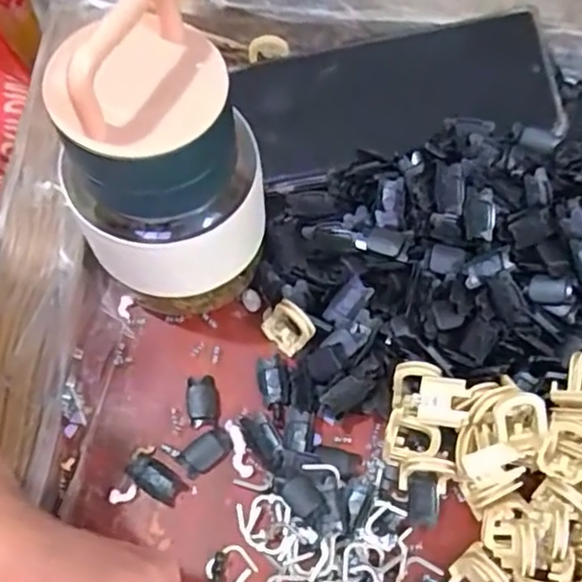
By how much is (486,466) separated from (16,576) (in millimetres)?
173

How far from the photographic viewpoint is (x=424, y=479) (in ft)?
0.859

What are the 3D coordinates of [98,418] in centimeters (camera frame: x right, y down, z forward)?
(-8.6, 5.8, 28.6)

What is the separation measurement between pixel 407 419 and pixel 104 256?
14.7 cm

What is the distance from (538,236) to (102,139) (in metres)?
0.188

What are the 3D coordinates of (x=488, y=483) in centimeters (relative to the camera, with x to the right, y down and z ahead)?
(8.2, 8.0, 24.6)

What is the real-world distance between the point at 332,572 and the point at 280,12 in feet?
0.939

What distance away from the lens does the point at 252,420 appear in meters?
0.282

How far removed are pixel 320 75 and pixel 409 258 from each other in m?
0.117

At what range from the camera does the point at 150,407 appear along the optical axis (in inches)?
11.36

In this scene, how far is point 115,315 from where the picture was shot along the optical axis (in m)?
0.309

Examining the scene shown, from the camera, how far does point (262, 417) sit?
283 millimetres

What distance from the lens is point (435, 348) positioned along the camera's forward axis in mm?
272

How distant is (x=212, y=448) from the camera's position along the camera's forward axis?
278 millimetres

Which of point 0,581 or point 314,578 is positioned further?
point 314,578

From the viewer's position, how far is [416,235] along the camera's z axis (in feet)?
0.960

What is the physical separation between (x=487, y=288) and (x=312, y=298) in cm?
7.9

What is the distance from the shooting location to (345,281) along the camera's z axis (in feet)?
0.961

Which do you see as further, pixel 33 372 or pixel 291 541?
pixel 33 372

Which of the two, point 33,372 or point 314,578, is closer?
point 314,578

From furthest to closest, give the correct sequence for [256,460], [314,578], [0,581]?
1. [256,460]
2. [314,578]
3. [0,581]

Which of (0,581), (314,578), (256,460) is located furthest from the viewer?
(256,460)

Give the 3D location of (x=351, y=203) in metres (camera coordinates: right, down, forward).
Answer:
(0.030, -0.040, 0.309)
